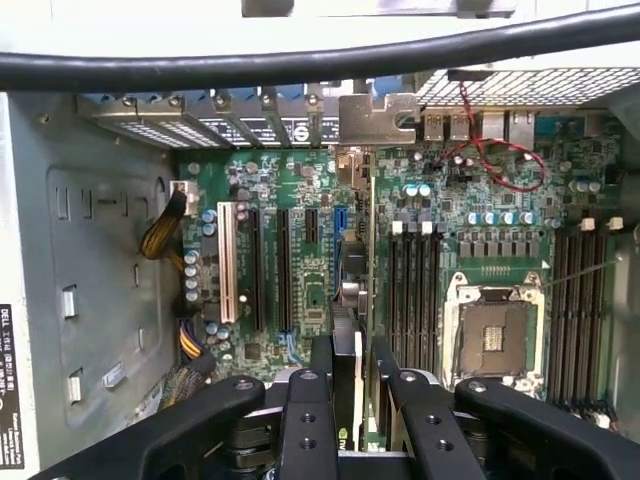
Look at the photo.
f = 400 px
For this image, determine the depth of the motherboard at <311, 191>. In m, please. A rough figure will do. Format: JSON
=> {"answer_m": 0.29}
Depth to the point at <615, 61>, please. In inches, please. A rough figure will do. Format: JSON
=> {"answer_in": 5}
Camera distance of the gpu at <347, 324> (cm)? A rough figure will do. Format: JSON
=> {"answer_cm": 15}
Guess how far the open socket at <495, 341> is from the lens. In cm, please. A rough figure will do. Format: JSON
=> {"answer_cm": 30}
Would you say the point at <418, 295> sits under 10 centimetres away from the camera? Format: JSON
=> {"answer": false}
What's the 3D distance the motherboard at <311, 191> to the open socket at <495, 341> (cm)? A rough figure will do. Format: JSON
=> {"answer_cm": 18}
